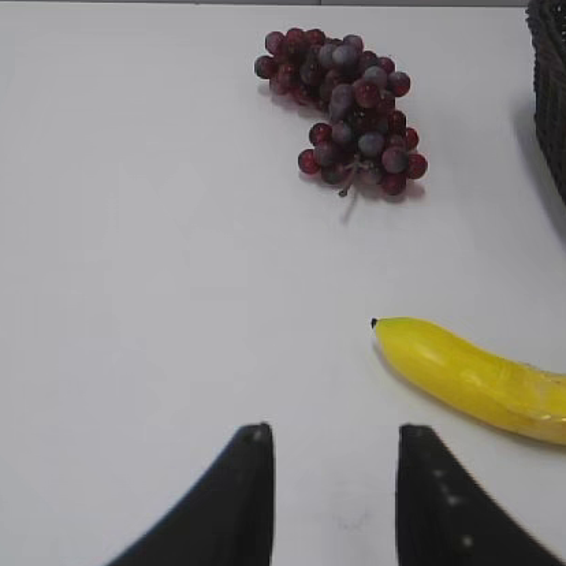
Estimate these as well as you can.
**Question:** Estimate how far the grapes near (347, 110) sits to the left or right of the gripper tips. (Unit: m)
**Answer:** Right: 0.013m

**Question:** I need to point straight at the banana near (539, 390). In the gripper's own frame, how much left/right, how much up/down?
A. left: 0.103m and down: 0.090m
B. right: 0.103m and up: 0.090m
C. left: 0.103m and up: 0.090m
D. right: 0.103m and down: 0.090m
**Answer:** D. right: 0.103m and down: 0.090m

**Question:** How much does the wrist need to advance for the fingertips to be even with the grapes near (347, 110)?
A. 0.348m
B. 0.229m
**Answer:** A. 0.348m

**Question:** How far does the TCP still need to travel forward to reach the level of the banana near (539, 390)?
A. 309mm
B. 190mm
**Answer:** B. 190mm

